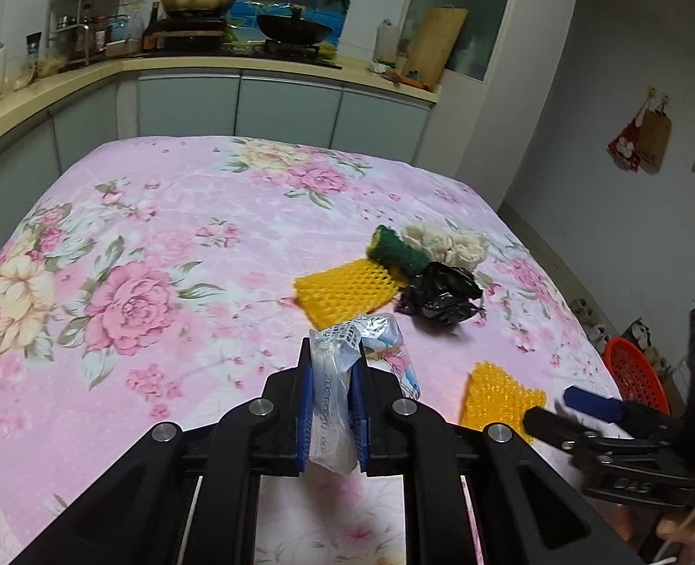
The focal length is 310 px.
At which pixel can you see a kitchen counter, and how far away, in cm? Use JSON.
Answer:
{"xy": [176, 62], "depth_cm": 69.9}

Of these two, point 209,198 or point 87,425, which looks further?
point 209,198

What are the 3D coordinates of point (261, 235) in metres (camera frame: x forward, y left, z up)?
(0.270, 0.077, 0.042)

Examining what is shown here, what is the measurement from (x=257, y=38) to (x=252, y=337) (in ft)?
5.070

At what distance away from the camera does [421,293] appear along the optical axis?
0.234 m

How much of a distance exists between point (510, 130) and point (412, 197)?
86.1cm

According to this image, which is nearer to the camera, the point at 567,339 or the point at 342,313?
the point at 342,313

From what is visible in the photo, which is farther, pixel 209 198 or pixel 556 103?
pixel 556 103

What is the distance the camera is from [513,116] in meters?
0.892

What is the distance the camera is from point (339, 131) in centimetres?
106.3

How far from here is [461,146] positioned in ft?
3.188

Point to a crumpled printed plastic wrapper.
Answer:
[369,341]

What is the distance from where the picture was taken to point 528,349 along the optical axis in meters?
0.255

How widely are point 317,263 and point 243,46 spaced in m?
1.354

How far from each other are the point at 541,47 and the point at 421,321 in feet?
3.771

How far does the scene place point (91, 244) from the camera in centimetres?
20.0

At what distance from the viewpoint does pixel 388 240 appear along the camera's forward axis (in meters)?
0.247

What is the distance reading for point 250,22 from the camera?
103.3 centimetres

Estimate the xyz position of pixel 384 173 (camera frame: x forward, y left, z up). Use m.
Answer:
(0.442, -0.056, 0.162)
